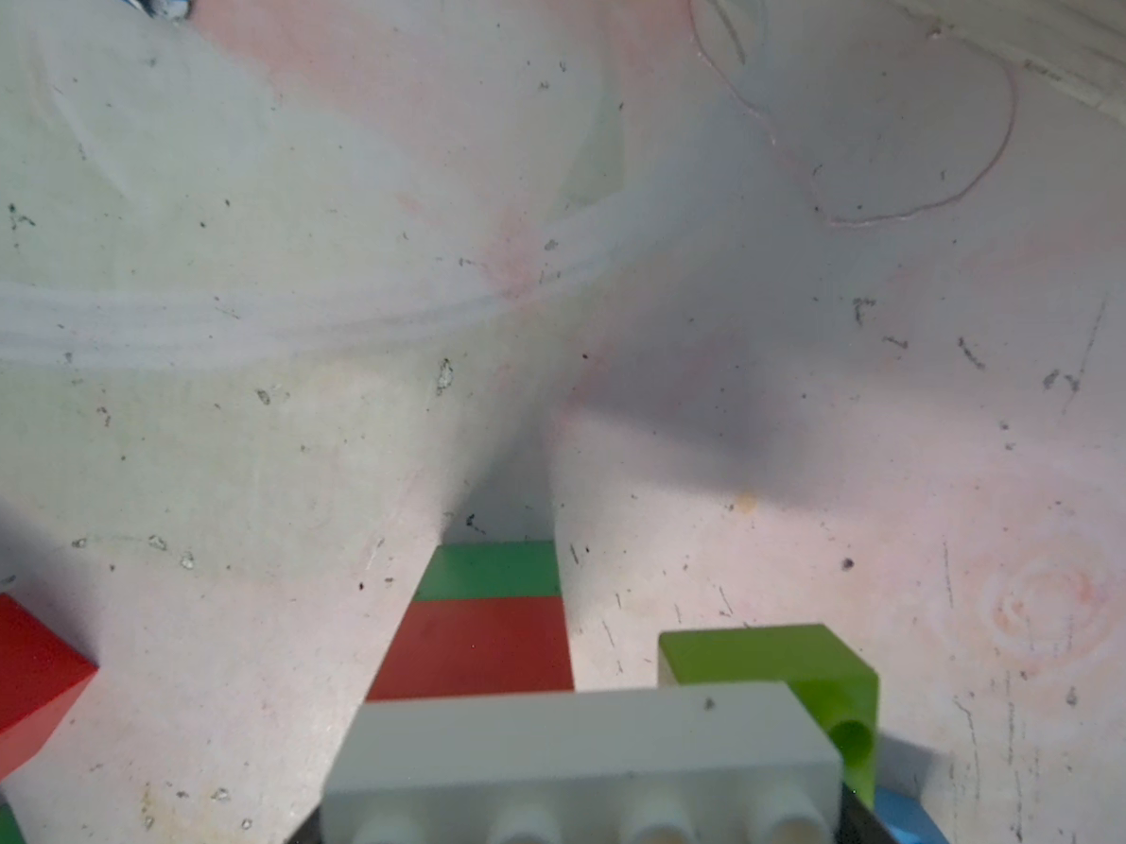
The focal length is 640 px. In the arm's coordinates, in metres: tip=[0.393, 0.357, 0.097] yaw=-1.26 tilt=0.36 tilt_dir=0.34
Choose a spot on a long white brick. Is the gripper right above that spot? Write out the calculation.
Long white brick: at (587, 771)
Where the gripper would land: (574, 809)
Error right in the image ~ 0.001 m
Error up in the image ~ 0.020 m
Image right, in the arm's axes = (cos(yaw), sin(yaw)) = (cos(-1.26), sin(-1.26)) = (0.306, -0.952)
Image up, in the arm's axes = (-sin(yaw), cos(yaw)) = (0.952, 0.306)
Move = error right * image right + error up * image up = 0.001 * (0.306, -0.952) + 0.020 * (0.952, 0.306) = (0.019, 0.005) m
Goal = tip + move = (0.393, 0.357) + (0.019, 0.005) = (0.412, 0.362) m
Distance to move = sqrt(0.019**2 + 0.005**2) = 0.01965 m
Lined up (within 0.02 m)? 0.01965 < 0.02, so yes
